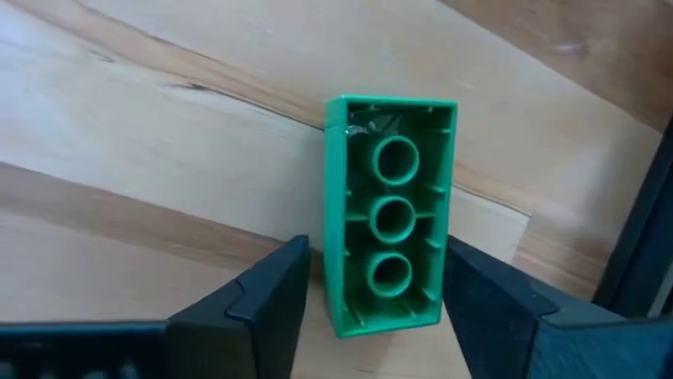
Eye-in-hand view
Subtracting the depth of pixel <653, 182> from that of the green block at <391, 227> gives -42 mm.
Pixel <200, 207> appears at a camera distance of 97 mm.
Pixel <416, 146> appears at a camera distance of 98 mm.
